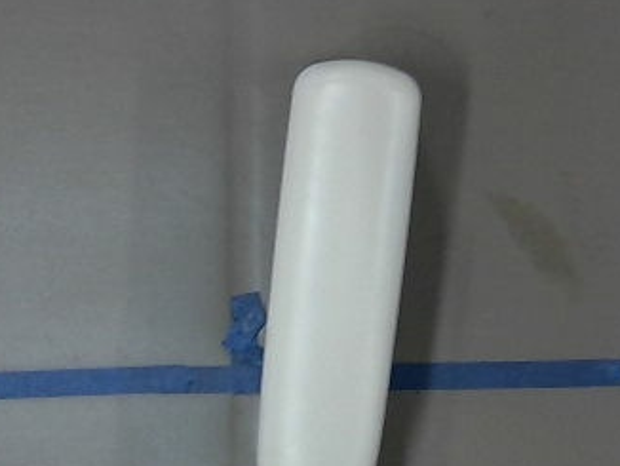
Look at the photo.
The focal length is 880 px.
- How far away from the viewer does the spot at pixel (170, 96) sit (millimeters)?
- Roughly 333 mm from the viewpoint.
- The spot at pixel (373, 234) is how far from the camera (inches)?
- Roughly 10.7 in.
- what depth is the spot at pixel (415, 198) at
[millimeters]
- Estimated at 331 mm.
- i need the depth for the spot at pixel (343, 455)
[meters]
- The camera is 0.279 m from the spot at pixel (343, 455).
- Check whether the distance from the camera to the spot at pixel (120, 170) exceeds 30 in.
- no
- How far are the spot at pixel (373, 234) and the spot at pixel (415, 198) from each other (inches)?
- Around 2.5 in.
